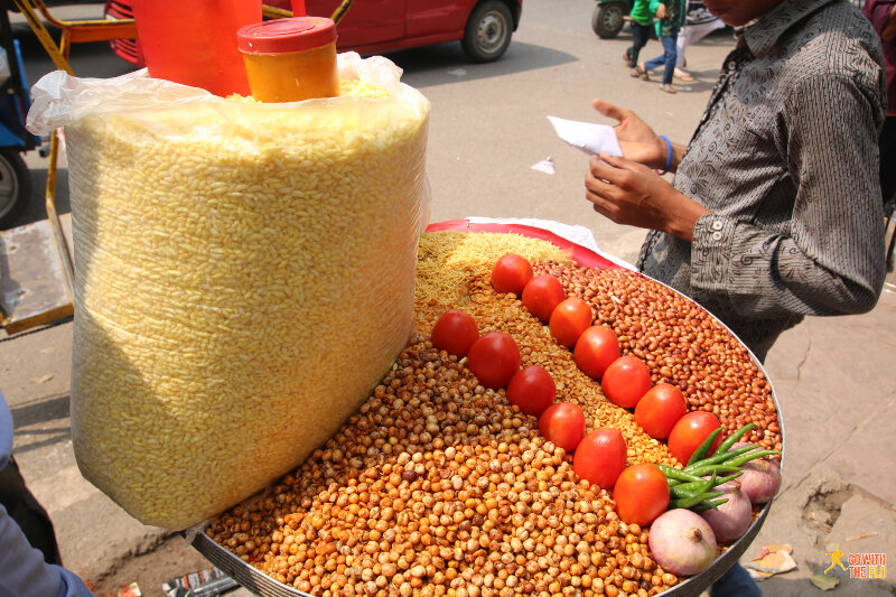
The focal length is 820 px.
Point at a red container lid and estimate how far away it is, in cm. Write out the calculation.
Pixel: (286, 35)
Edge pixels: (236, 42), (335, 29)
Apparent size = √((335 − 236)² + (42 − 29)²) = 100 px
Physical size ≈ 9.5 cm
Distance from the camera = focal length × physical size ÷ apparent size = 820 × 9.5 ÷ 100 = 77.9 cm
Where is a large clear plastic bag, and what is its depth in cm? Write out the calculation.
Pixel: (230, 276)
Edge pixels: (146, 521), (344, 54)
Apparent size = √((344 − 146)² + (521 − 54)²) = 507 px
Physical size ≈ 49.7 cm
Distance from the camera = focal length × physical size ÷ apparent size = 820 × 49.7 ÷ 507 = 80.4 cm
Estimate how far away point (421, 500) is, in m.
0.873
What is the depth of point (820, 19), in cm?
100.2
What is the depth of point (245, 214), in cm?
75.8
